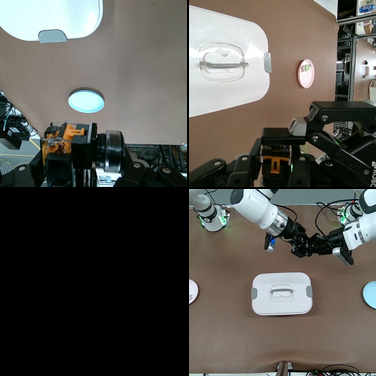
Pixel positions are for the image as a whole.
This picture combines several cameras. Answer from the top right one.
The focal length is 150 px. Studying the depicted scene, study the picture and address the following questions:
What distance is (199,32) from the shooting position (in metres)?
0.335

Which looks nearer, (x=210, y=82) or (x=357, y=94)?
(x=210, y=82)

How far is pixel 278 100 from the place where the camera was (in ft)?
2.611

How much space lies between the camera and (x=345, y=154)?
0.406 ft

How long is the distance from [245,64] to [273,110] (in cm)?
38.7

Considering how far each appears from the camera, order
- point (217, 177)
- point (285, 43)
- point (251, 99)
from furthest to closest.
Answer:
point (285, 43) → point (251, 99) → point (217, 177)

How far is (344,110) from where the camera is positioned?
0.433 ft

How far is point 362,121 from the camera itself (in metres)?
0.137

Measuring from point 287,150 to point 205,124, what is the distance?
1.540 ft

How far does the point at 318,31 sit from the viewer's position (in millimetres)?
1049

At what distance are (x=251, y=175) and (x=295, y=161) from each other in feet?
0.109

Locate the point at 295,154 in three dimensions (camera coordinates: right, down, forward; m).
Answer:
(0.011, 0.052, 0.126)

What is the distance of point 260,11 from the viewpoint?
0.647 meters

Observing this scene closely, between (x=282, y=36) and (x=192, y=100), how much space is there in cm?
56.4

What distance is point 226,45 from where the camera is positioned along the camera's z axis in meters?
0.387

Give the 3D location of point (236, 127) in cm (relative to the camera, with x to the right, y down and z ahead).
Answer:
(-18.5, 13.6, 60.9)
